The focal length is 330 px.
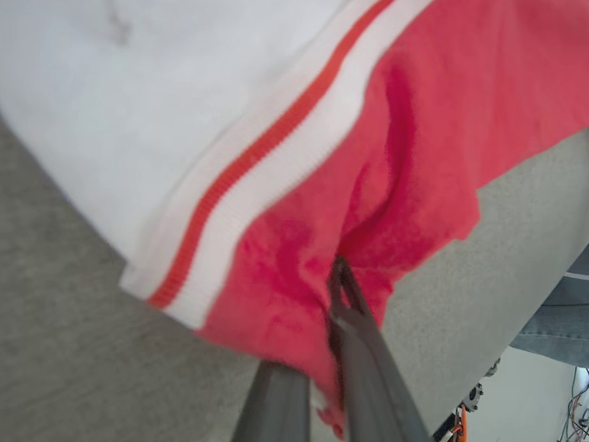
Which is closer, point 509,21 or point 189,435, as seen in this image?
point 189,435

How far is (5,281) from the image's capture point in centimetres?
7.1

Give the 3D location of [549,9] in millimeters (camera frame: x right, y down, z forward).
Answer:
(141, -118, 165)

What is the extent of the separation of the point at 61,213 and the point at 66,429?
0.049 metres

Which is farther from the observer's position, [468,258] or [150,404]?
[468,258]

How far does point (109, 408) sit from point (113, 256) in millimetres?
37

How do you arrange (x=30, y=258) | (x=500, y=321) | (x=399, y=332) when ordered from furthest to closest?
(x=500, y=321) > (x=399, y=332) > (x=30, y=258)

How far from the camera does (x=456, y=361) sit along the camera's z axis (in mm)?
165

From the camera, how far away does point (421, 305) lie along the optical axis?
0.141 m

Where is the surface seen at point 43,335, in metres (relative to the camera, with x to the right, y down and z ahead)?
(-0.054, 0.024, 0.074)

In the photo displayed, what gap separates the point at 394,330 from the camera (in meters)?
0.133

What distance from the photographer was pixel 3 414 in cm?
7.2

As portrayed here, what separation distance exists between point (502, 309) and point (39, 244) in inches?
8.48

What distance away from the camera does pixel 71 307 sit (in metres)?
0.076

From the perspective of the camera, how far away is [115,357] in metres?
0.081

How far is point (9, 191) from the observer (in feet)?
0.229

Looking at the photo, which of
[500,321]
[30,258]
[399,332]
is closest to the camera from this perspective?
[30,258]

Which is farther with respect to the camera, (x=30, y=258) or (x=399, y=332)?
(x=399, y=332)

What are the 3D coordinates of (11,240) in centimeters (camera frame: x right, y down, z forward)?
(-5.7, 0.4, 7.1)

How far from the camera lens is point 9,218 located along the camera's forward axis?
7.0cm

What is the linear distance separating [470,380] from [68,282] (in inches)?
7.84

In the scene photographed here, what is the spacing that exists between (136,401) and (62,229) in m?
0.045
